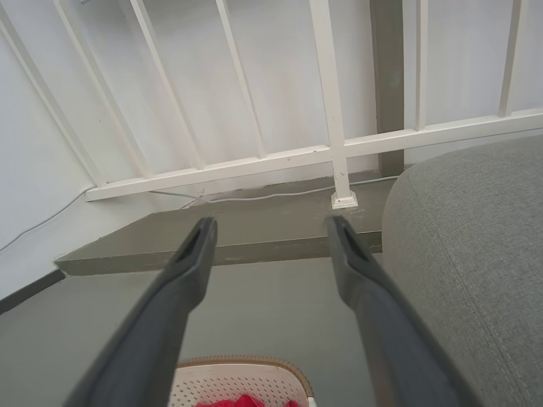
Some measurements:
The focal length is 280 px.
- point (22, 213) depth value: 0.839 m
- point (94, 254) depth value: 0.916 m
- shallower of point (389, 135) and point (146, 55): Point (389, 135)
